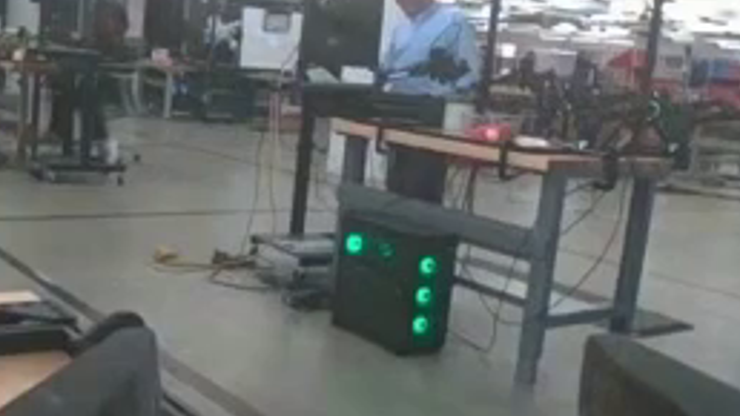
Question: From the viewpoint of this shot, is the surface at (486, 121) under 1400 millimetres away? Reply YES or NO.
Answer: NO

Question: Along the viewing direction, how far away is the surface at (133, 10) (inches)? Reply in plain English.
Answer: The depth of the surface at (133, 10) is 188.8 inches.

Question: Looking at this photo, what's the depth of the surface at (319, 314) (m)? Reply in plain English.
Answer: The surface at (319, 314) lies at roughly 3.517 metres from the camera.

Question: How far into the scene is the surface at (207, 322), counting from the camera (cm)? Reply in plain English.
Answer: The estimated depth of the surface at (207, 322) from the camera is 329.4 centimetres.

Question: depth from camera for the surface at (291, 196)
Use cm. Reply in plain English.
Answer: Seen from the camera, the surface at (291, 196) lies at a depth of 417.8 centimetres.

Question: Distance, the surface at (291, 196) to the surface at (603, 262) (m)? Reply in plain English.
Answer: The distance separating the surface at (291, 196) and the surface at (603, 262) is roughly 1.378 metres.

